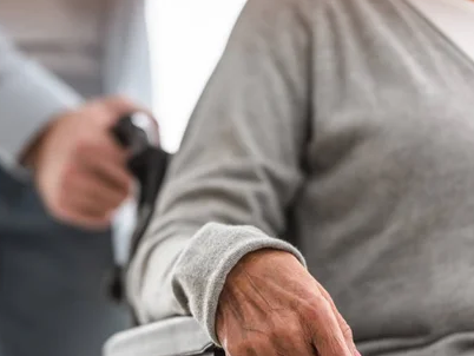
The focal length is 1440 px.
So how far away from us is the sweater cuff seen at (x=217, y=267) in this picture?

It's about 112.1 cm away.

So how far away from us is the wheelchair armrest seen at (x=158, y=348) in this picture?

It's about 127.8 cm away.

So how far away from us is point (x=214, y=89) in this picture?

It's about 139.0 cm away.

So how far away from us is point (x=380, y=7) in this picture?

It's about 138.6 cm away.

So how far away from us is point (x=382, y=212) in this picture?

It's about 133.2 cm away.

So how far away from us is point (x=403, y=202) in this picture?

It's about 131.9 cm away.

